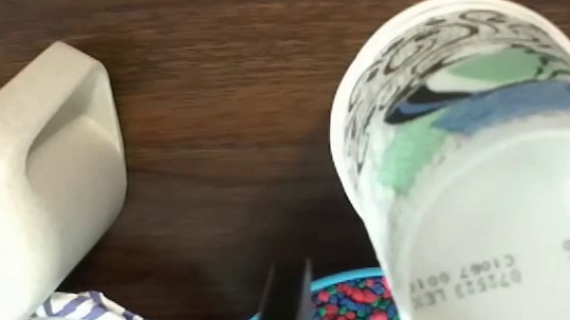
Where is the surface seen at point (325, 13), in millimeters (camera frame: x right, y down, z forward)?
(19, -67, 358)

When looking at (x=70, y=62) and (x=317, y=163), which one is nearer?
(x=70, y=62)

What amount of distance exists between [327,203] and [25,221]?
0.482 feet

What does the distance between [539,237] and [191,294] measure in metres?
0.277

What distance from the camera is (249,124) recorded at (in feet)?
1.227

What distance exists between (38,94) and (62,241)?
0.057m

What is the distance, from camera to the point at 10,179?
0.927ft

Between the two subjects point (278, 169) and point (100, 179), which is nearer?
point (100, 179)

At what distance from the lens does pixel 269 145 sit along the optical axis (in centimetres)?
37.6

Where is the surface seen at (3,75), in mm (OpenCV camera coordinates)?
(-127, -38, 376)

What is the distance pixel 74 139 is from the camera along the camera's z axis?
336mm

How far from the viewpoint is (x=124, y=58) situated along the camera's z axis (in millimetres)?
370

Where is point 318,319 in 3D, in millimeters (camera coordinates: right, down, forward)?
(17, 78, 378)

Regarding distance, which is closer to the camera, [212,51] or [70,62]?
[70,62]

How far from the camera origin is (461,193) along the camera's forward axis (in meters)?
0.146

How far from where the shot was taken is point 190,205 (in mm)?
387

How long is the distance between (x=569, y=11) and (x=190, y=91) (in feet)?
0.590

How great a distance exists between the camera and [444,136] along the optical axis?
0.153m

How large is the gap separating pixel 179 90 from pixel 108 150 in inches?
1.67

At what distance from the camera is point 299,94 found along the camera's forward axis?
36.8 cm

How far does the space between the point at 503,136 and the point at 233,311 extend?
0.280 metres
